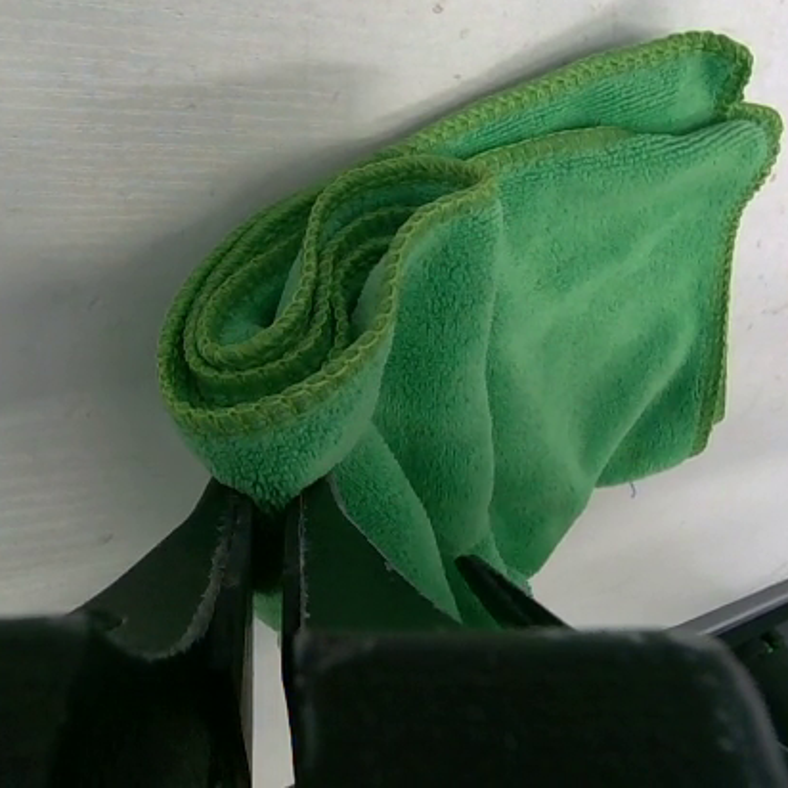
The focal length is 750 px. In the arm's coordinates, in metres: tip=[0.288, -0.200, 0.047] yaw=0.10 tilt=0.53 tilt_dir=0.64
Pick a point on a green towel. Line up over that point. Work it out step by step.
Green towel: pixel (471, 328)
Where the gripper would land: (218, 362)
Error right in the image ≈ 0.049 m
Error up in the image ≈ 0.013 m
Image right, in the arm's axes = (cos(yaw), sin(yaw)) = (cos(0.10), sin(0.10)) = (0.995, 0.100)
Image up, in the arm's axes = (-sin(yaw), cos(yaw)) = (-0.100, 0.995)
Move = error right × image right + error up × image up = 0.049 × (0.995, 0.100) + 0.013 × (-0.100, 0.995) = (0.047, 0.018) m
New position = tip + move = (0.288, -0.200) + (0.047, 0.018) = (0.335, -0.182) m
Distance to move = √(0.047² + 0.018²) = 0.050 m
Lined up before the move (within 0.02 m)? 0.050 ≥ 0.02, so no
